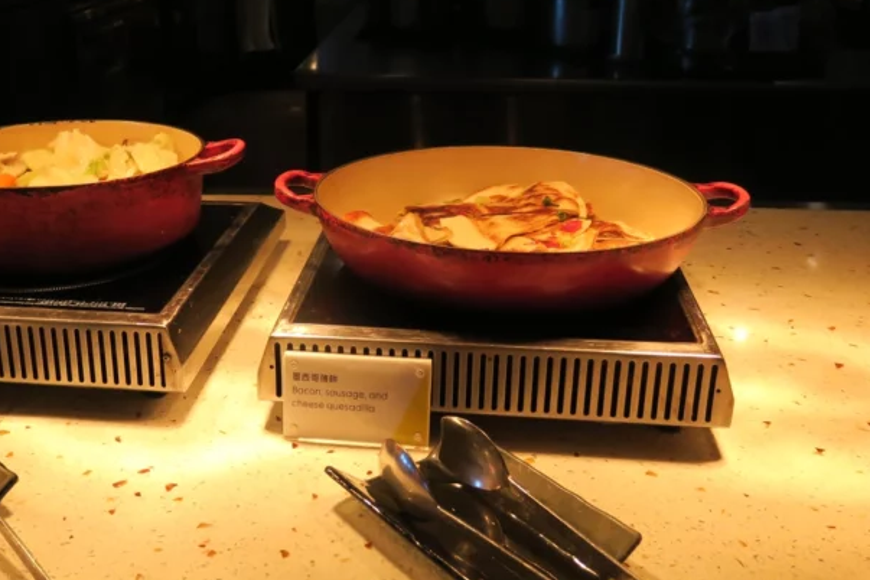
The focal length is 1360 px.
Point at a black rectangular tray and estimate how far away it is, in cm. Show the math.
Position in the image: (486, 554)
Edge pixels: (325, 472), (626, 557)
Size in pixels = √((626 - 325)² + (557 - 472)²) = 313 px
Physical size ≈ 20.0 cm
Distance = focal length · physical size / size in pixels = 1360 · 20.0 / 313 = 86.9 cm
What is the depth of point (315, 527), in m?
0.909
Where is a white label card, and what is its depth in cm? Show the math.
Position in the image: (355, 398)
Edge pixels: (283, 394), (429, 404)
Size in pixels = √((429 - 283)² + (404 - 394)²) = 146 px
Physical size ≈ 10.7 cm
Distance = focal length · physical size / size in pixels = 1360 · 10.7 / 146 = 99.7 cm
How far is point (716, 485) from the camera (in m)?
0.953
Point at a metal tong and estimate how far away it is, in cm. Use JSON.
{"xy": [599, 564], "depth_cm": 85.0}
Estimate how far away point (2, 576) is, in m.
0.860
